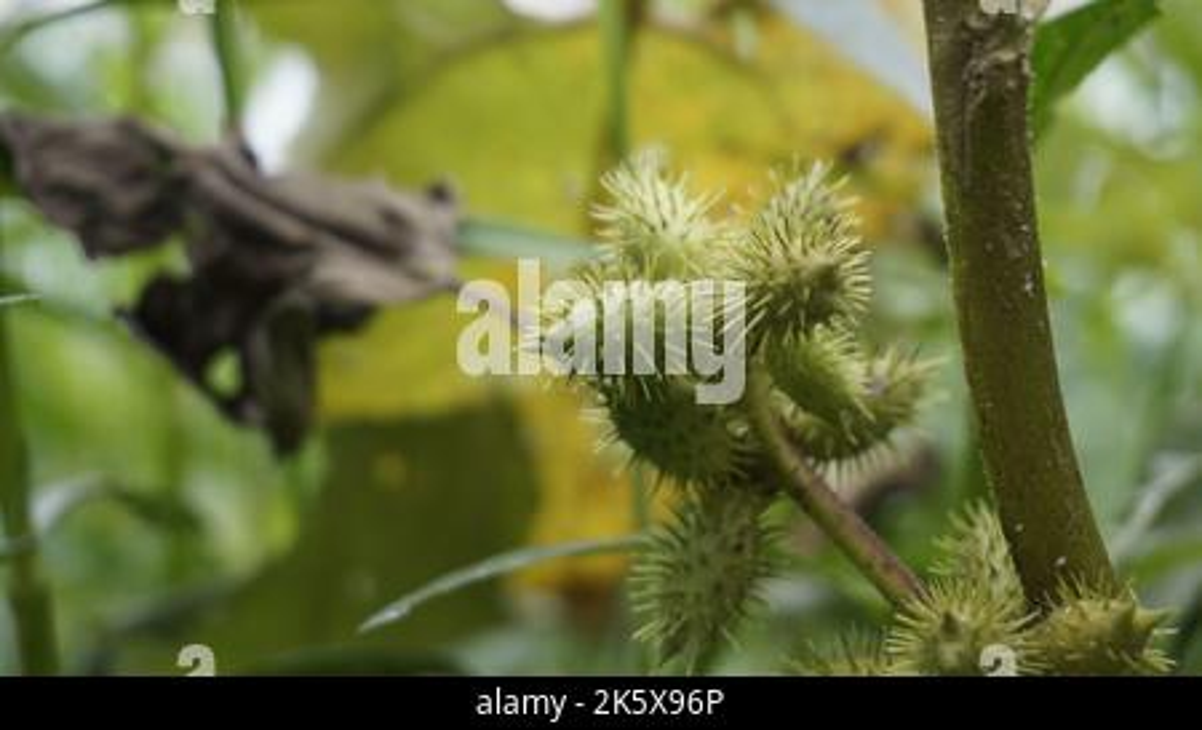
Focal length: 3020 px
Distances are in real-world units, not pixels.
What distance separates point (1005,143) from point (33,520)? Use a full sentence.
The estimated distance from point (33,520) to point (1005,143) is 0.218 metres.
How far is the blurred green leaf @ (495,570) from where the picture was taken? Use a full sentence.
The blurred green leaf @ (495,570) has a depth from the camera of 0.384 metres.
How far into the scene is the green plant stem @ (829,504), counting from the camera? Use a full sentence.
The depth of the green plant stem @ (829,504) is 0.324 metres.
